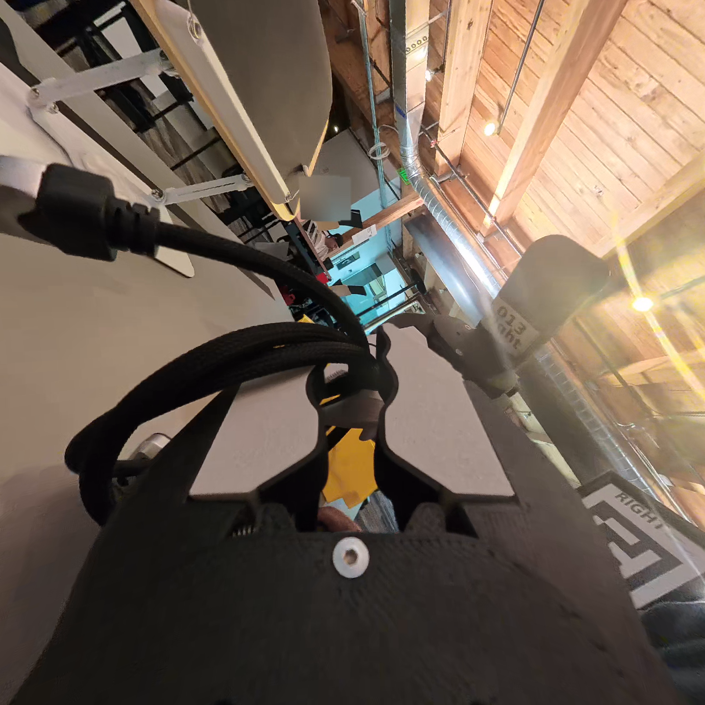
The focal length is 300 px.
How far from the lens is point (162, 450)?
0.07m

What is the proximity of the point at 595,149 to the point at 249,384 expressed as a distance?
12.622 feet

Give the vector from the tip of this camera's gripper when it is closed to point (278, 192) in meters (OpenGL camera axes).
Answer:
(-0.098, 0.201, -0.248)

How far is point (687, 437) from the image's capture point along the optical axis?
10.215 ft

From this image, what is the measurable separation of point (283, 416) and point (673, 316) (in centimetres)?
407.5

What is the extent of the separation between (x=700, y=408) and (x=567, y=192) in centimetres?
252.8

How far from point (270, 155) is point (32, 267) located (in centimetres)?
27.6

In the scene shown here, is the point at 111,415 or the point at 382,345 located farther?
the point at 382,345

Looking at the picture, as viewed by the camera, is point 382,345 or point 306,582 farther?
point 382,345

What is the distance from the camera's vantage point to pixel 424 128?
4054 millimetres

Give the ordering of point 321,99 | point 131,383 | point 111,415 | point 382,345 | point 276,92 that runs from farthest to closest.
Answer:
point 321,99, point 276,92, point 131,383, point 382,345, point 111,415

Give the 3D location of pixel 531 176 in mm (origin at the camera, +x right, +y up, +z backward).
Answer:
(2038, 2013, -3374)

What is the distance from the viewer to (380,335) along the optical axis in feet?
0.39

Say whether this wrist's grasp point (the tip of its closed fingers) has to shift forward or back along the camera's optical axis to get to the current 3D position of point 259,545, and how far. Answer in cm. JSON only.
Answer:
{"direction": "back", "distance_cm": 9.2}

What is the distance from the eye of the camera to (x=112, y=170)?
0.35m

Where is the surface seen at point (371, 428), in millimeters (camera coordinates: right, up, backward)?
(9, -38, -146)

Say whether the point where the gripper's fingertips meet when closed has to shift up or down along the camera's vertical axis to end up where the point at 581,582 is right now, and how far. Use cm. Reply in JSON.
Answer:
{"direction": "down", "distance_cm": 4.9}

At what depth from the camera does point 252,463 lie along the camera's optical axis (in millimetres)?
68

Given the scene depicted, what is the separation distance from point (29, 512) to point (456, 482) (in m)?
0.19

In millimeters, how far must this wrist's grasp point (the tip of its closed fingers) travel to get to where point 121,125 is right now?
627

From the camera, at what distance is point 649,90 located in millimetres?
2101

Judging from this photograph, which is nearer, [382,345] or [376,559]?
[376,559]

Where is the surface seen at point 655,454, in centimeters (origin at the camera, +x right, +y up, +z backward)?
(355.5, -119.2, -347.3)

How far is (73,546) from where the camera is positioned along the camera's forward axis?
0.14 metres

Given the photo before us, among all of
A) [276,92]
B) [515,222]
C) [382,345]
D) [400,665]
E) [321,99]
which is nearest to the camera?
[400,665]

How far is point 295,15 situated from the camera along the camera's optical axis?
35.8 cm

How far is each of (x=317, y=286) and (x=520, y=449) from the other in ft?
0.26
